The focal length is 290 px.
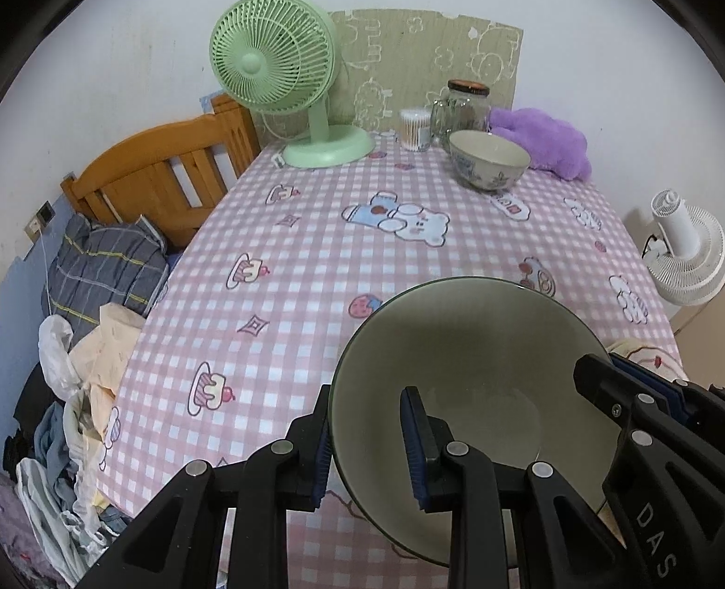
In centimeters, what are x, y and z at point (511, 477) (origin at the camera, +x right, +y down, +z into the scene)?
(4.1, 4.9, 5.9)

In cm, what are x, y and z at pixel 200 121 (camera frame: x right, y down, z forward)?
(-37.6, -41.4, 50.3)

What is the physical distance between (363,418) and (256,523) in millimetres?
62

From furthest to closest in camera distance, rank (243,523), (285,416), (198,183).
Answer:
(198,183), (285,416), (243,523)

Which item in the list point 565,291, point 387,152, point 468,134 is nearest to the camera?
point 565,291

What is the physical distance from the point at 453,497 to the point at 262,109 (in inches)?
19.55

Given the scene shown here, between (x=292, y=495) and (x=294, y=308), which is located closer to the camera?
(x=292, y=495)

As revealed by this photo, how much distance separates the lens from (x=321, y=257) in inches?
12.49

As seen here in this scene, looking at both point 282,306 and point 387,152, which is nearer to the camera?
point 282,306

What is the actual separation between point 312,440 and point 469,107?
0.508 meters

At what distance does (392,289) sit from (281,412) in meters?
0.156

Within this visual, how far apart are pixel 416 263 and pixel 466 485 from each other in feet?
0.861

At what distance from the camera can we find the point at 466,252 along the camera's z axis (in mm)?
309

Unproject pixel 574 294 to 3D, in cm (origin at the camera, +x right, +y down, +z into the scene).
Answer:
(24.6, -0.6, 26.7)

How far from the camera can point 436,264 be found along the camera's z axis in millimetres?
300

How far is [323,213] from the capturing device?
1.203ft

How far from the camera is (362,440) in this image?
94 millimetres

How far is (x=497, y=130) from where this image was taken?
0.433 meters

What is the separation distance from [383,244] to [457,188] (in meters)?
0.169

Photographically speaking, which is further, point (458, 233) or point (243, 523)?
point (458, 233)

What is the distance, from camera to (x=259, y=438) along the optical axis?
0.665ft

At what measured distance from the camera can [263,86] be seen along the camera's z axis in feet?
1.004

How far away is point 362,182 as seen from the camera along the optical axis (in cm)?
40.9
